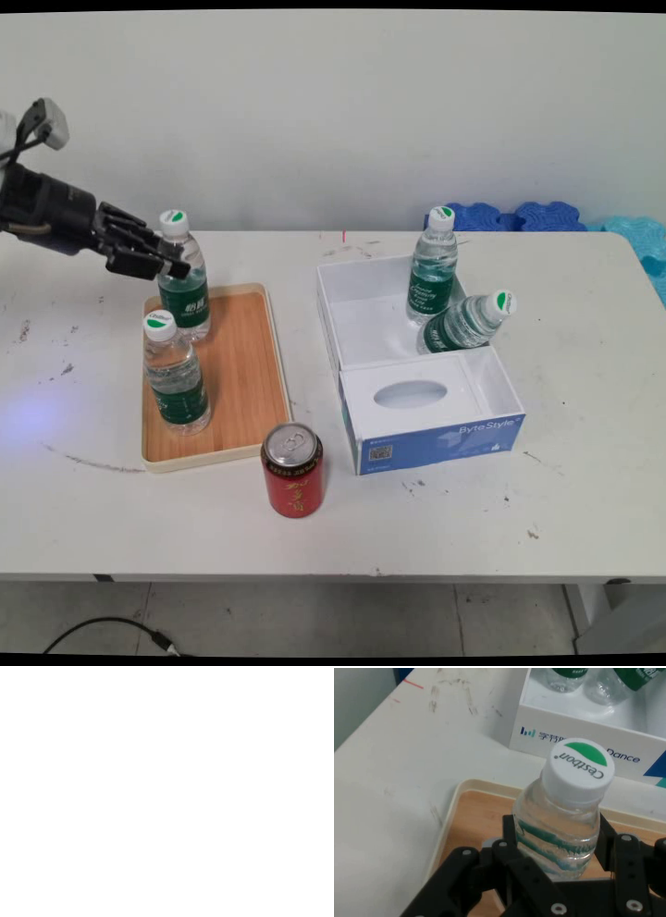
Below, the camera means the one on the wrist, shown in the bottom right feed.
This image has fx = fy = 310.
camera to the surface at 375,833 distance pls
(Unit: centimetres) Looks like 33.8 centimetres.
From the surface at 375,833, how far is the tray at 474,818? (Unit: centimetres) ~10.7 centimetres
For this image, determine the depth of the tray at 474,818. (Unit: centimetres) The depth is 35.9 centimetres.
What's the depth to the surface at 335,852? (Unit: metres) About 0.322 metres from the camera.
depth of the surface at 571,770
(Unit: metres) Somewhere near 0.142 metres.
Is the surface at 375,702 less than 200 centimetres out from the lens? yes
